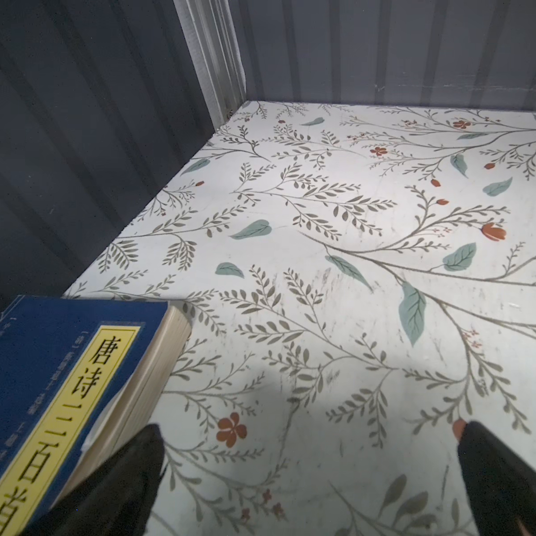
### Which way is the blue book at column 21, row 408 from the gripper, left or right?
The answer is left.

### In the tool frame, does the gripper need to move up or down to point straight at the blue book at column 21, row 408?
Move down.

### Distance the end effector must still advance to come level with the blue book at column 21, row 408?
Roughly 4.4 cm.

